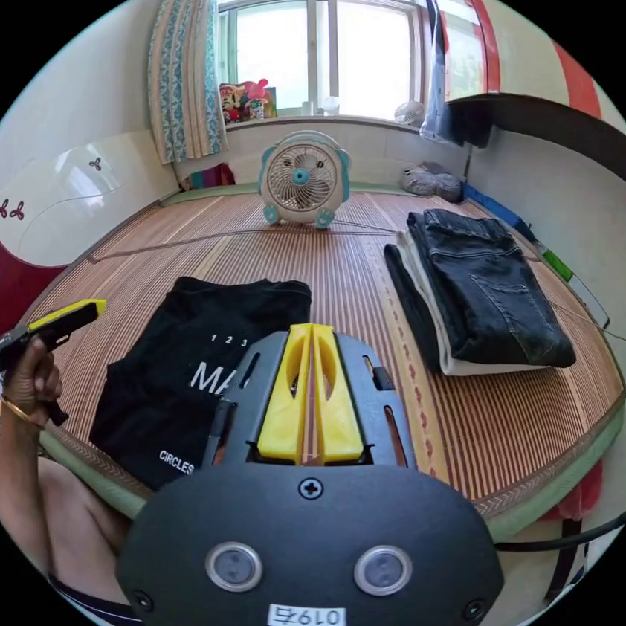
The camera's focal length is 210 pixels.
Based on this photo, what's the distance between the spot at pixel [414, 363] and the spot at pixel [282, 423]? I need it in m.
0.305m

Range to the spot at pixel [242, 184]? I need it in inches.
56.4in

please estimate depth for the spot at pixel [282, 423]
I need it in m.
0.064m

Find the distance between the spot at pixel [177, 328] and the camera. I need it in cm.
34.7cm

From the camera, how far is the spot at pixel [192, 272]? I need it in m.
0.505m

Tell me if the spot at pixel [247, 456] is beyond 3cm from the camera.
yes

